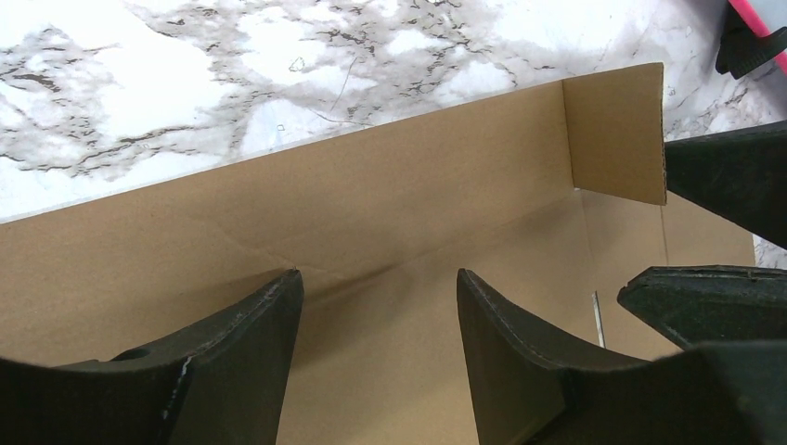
1. is the box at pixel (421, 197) on the gripper's right side
Yes
